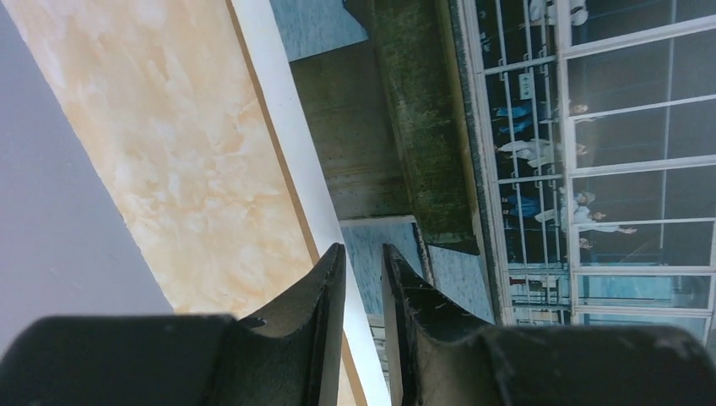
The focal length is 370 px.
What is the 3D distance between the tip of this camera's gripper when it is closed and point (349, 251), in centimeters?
1.5

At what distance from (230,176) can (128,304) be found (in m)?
0.160

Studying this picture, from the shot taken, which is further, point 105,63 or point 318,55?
point 105,63

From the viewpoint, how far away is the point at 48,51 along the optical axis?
0.180 m

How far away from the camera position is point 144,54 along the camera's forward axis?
15.8 centimetres

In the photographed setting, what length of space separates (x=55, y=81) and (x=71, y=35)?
34 millimetres

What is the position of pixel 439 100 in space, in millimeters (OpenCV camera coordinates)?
(25, -33, 119)

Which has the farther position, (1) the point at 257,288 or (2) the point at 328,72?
(1) the point at 257,288

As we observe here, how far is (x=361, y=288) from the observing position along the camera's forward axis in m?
0.169

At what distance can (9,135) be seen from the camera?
20.5 centimetres

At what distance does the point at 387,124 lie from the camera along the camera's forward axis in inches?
5.08

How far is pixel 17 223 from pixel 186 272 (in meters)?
0.101

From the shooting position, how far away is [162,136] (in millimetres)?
176

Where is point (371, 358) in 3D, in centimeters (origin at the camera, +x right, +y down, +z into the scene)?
(0.4, 7.9, 18.6)

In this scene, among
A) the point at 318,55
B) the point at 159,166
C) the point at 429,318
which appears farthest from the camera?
the point at 159,166

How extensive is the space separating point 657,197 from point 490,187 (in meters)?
0.047

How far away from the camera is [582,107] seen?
0.344ft

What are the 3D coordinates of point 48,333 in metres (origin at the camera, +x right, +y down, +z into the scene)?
(-0.029, 0.012, 0.033)

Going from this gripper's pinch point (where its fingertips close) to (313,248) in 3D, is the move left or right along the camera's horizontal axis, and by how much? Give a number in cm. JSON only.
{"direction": "left", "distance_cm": 2.3}

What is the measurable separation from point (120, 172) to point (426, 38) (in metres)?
0.180

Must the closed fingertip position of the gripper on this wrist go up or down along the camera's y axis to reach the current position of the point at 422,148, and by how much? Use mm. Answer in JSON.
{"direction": "up", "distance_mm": 38}

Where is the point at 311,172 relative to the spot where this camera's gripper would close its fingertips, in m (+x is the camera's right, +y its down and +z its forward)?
(-0.022, -0.032, 0.003)

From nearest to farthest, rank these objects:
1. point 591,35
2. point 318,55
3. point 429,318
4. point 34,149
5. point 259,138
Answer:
point 429,318 < point 591,35 < point 318,55 < point 259,138 < point 34,149

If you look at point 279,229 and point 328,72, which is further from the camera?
point 279,229

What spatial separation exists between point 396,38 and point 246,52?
0.059 metres

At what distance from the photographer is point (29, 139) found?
210 millimetres

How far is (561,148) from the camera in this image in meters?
0.111
